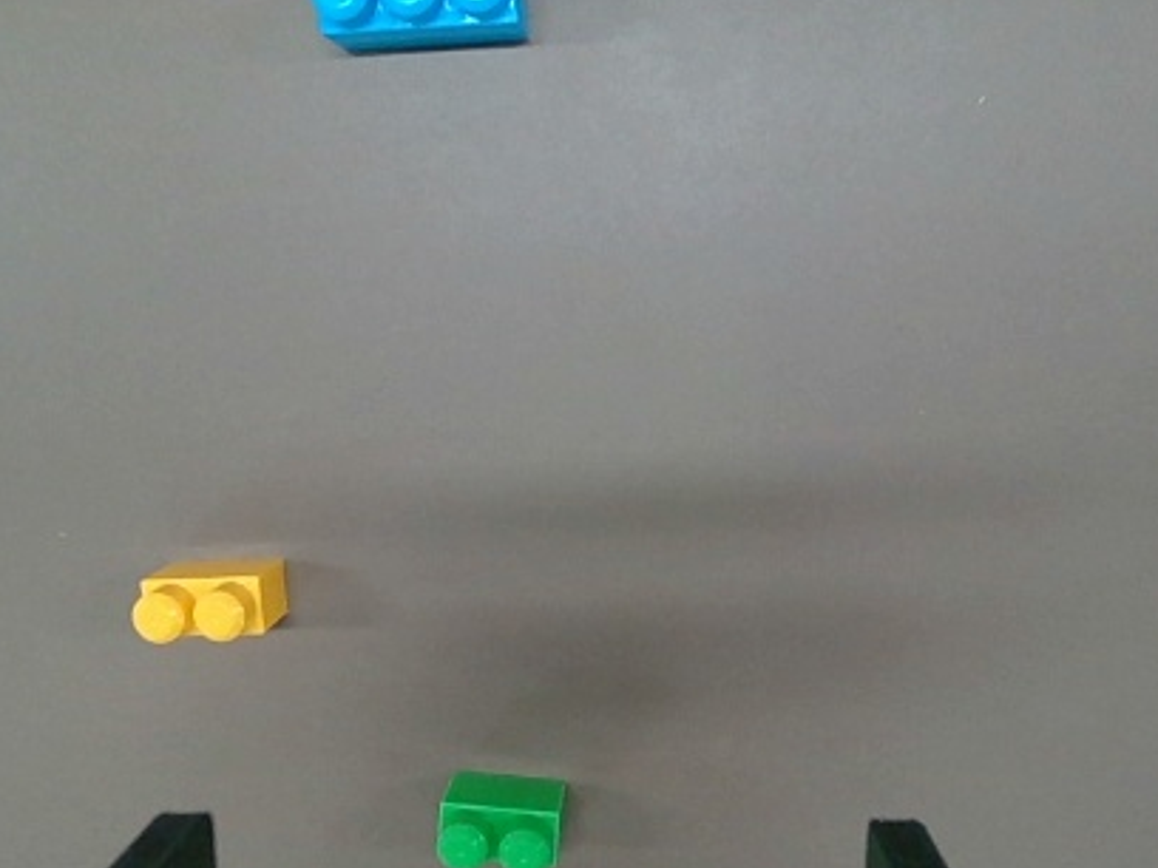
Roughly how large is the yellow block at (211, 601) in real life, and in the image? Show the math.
Real size ≈ 7.3 cm
Endpoints: (137, 601), (288, 601)
Size in pixels = 288 - 137 = 151 px
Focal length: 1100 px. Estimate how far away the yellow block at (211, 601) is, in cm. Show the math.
Depth = focal length × real size / size in pixels = 1100 × 7.3 / 151 = 53.2 cm
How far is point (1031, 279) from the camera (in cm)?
55.4
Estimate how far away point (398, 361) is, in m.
0.574
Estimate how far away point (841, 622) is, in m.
0.584
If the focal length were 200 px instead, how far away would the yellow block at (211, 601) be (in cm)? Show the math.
Depth = focal length × real size / size in pixels = 200 × 7.3 / 151 = 9.7 cm
